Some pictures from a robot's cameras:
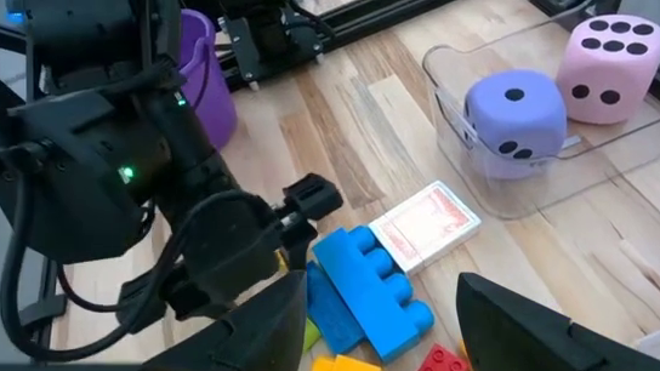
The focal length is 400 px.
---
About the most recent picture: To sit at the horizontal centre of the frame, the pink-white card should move left.
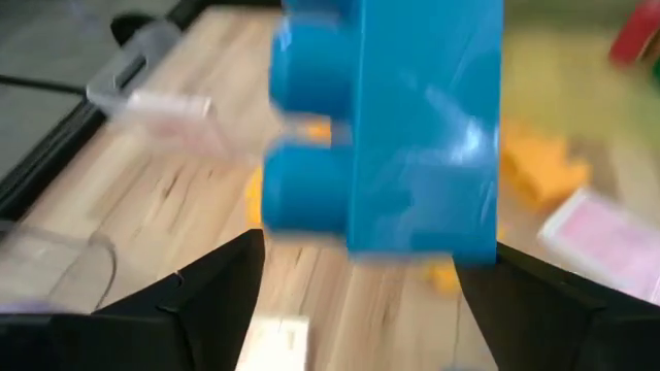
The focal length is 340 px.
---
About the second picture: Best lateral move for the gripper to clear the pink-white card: left.
